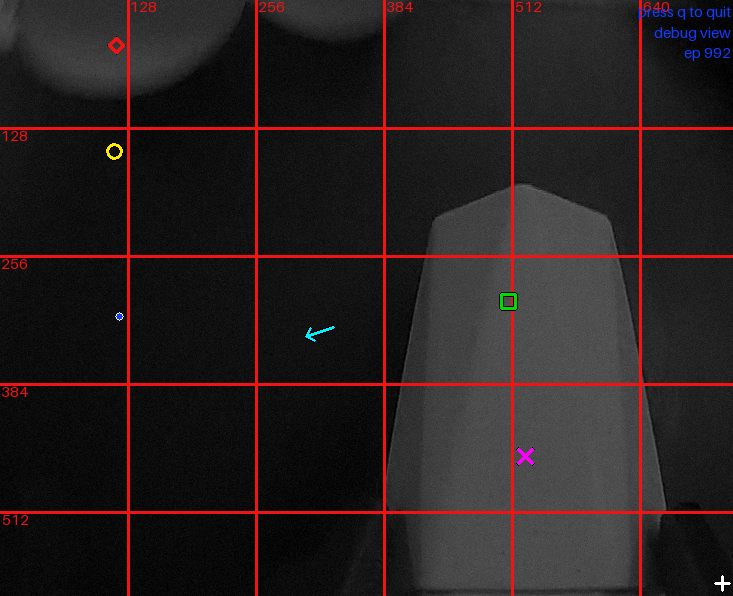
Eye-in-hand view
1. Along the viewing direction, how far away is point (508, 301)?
~10.9cm
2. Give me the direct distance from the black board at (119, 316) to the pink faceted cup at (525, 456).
~13.5cm
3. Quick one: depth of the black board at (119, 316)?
~18.1cm
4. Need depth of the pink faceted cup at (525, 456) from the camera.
~9.5cm
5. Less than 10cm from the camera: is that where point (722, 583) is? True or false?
True
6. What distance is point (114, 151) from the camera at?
~19.2cm
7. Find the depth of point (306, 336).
~18.3cm
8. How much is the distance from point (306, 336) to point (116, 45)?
~11.4cm
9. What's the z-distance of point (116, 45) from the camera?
~17.9cm
